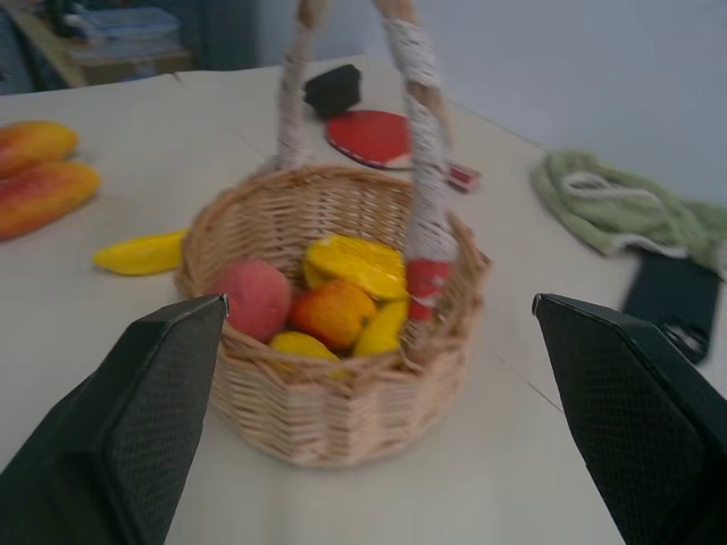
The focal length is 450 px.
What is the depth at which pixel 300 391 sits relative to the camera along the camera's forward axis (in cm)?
22.3

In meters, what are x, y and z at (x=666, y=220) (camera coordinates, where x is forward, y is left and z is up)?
(0.505, -0.346, 0.055)

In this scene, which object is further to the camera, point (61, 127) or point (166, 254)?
point (61, 127)

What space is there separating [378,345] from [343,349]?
0.103ft

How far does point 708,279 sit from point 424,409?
0.383 metres

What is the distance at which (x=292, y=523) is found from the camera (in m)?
0.246

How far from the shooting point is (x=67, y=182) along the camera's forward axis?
1.352 feet

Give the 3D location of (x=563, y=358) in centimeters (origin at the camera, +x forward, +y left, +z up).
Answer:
(9.0, -4.1, -1.8)

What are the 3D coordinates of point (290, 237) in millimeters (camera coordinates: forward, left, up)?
(370, 55, 26)

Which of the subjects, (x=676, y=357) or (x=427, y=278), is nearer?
(x=676, y=357)

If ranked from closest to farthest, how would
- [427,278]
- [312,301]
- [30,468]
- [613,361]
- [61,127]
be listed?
[30,468], [613,361], [427,278], [312,301], [61,127]

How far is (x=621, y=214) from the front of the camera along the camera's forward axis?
517 millimetres

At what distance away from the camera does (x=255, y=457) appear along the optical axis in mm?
271

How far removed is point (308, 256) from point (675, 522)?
307 millimetres

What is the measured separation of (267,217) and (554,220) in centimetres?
35.3

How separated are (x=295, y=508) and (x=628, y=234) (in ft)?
1.483

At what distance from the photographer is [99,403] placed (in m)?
0.059

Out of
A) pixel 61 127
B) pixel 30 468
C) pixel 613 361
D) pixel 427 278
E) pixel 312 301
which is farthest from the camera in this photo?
pixel 61 127

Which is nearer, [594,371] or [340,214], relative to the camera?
[594,371]

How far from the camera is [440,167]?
0.183 metres

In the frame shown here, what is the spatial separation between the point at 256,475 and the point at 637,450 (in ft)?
0.782

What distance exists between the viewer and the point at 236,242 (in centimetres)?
32.9

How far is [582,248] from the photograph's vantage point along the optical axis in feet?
1.628
